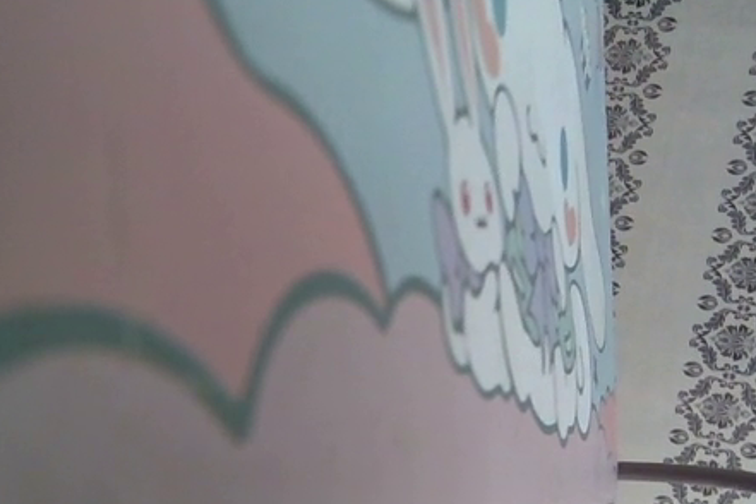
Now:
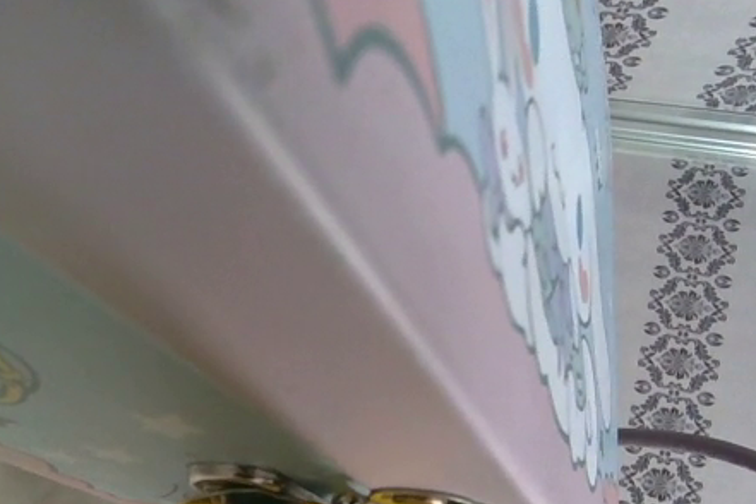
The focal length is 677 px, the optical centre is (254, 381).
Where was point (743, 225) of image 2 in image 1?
out of view
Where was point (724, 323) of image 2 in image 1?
out of view
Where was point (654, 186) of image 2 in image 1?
out of view
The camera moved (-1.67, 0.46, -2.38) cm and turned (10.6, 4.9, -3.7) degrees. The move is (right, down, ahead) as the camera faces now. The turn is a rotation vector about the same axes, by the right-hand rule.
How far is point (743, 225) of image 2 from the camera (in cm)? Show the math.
In image 1: out of view, so can't triangulate
Depth by eye ≈ 66.1 cm
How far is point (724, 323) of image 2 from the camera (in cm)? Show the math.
In image 1: out of view, so can't triangulate
Depth by eye ≈ 64.5 cm
